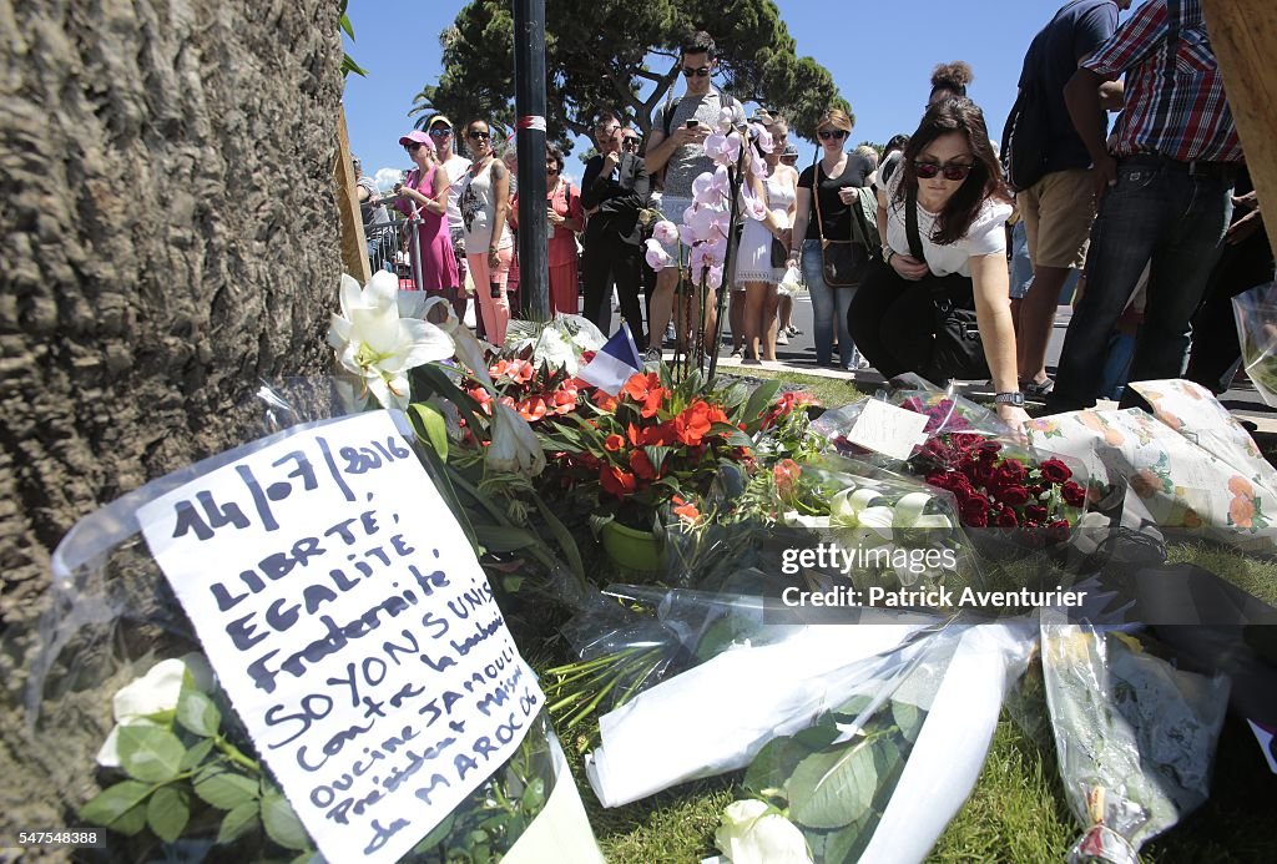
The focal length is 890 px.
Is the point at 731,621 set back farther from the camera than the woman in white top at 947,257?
nope
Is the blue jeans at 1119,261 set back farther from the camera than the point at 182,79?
yep
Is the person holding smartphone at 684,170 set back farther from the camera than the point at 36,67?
yep
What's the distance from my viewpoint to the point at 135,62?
~131 centimeters
